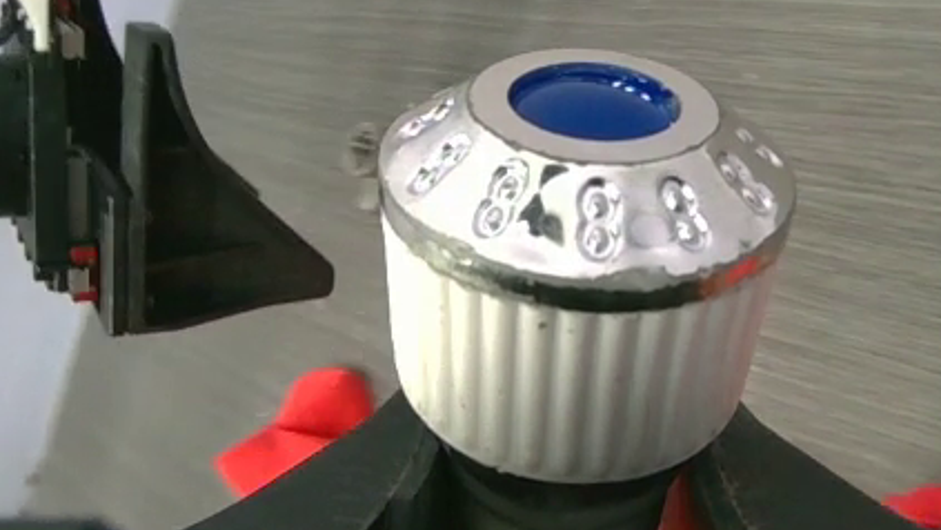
Question: So the gripper opens to 6 cm. Is the knob too wide for it? Return a boolean.
Answer: false

Question: camera frame: the location of the blue disc at pixel [599, 103] relative to the knob at pixel [586, 192], as left/right, up/down, forward/back distances?
Answer: right: 0.1 cm, up: 1.0 cm and forward: 1.3 cm

